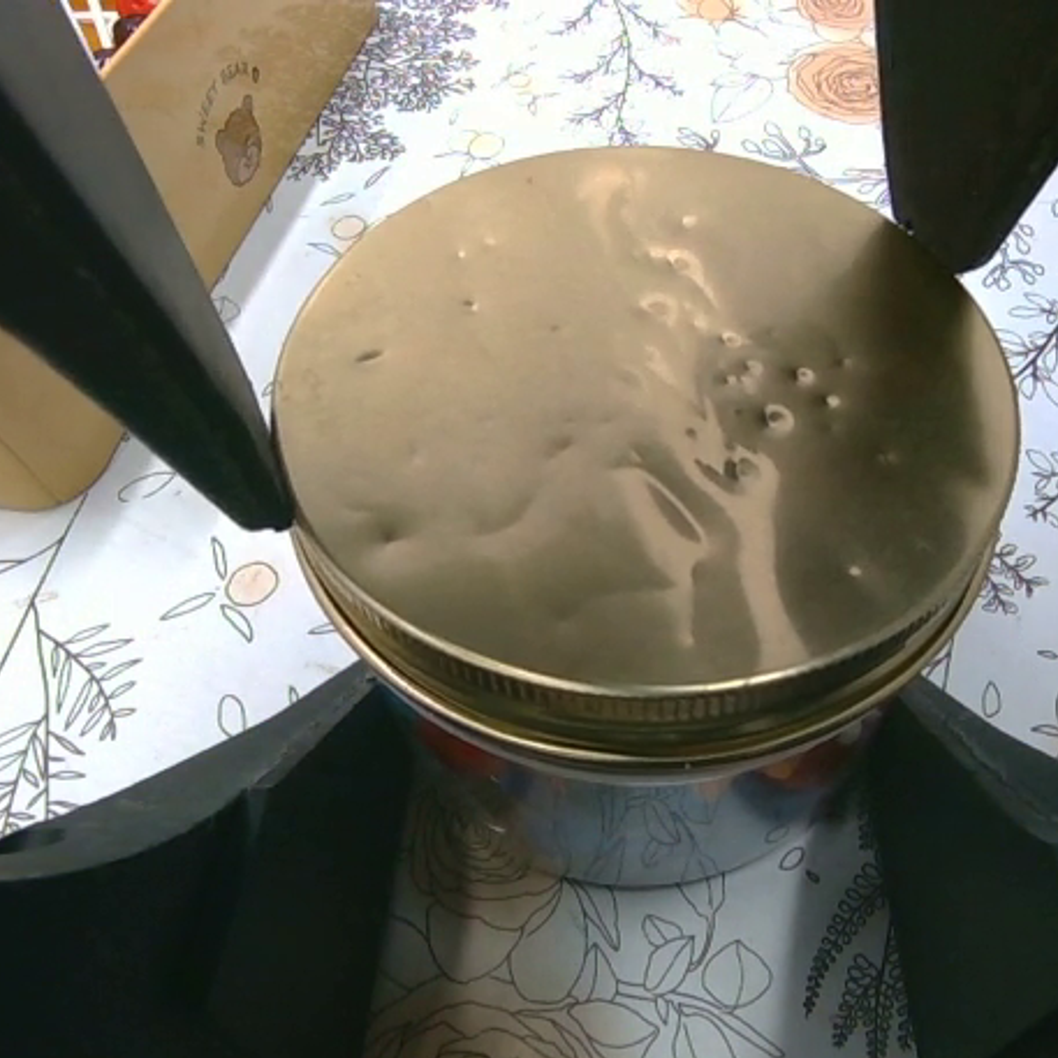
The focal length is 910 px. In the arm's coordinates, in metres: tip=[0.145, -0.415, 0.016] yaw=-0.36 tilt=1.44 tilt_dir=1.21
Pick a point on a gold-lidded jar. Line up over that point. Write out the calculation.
Gold-lidded jar: pixel (649, 429)
Going straight down, the gripper lands at: (640, 673)
Gap right in the picture ≈ 0.000 m
Gap up in the picture ≈ -0.002 m
Picture right, in the arm's axes = (cos(yaw), sin(yaw)) = (cos(-0.36), sin(-0.36)) = (0.936, -0.352)
Picture up, in the arm's axes = (-sin(yaw), cos(yaw)) = (0.352, 0.936)
Move = gap right · picture right + gap up · picture up = 0.000 · (0.936, -0.352) + (-0.002) · (0.352, 0.936) = (-0.001, -0.002) m
Goal = tip + move = (0.145, -0.415) + (-0.001, -0.002) = (0.144, -0.417) m
Distance to move = √((-0.001)² + (-0.002)²) = 0.002 m
Lined up before the move (within 0.02 m)? 0.002 < 0.02, so yes
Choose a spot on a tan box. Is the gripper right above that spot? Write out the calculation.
Tan box: pixel (221, 86)
Going straight down, the gripper lands at: (640, 673)
Gap right in the picture ≈ -0.092 m
Gap up in the picture ≈ 0.126 m
Picture right, in the arm's axes = (cos(yaw), sin(yaw)) = (cos(-0.36), sin(-0.36)) = (0.936, -0.352)
Picture up, in the arm's axes = (-sin(yaw), cos(yaw)) = (0.352, 0.936)
Move = gap right · picture right + gap up · picture up = -0.092 · (0.936, -0.352) + 0.126 · (0.352, 0.936) = (-0.042, 0.150) m
Goal = tip + move = (0.145, -0.415) + (-0.042, 0.150) = (0.103, -0.265) m
Distance to move = √((-0.042)² + 0.150²) = 0.156 m
Lined up (within 0.02 m)? 0.156 ≥ 0.02, so no
